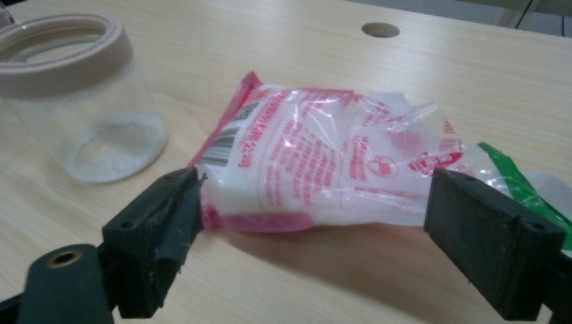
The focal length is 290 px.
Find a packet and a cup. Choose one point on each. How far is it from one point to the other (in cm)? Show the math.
Packet: pixel (316, 157), depth ~ 16.3 cm
Cup: pixel (74, 91), depth ~ 16.1 cm
Gap in the image plane ~ 13.8 cm
Depth gap = 16.3 - 16.1 = 0.2 cm
Distance = sqrt(gap in the image plane**2 + depth gap**2) = sqrt(13.8**2 + 0.2**2) = 13.8 cm
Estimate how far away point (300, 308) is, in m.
0.16
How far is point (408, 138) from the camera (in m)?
0.18
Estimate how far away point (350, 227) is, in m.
0.19
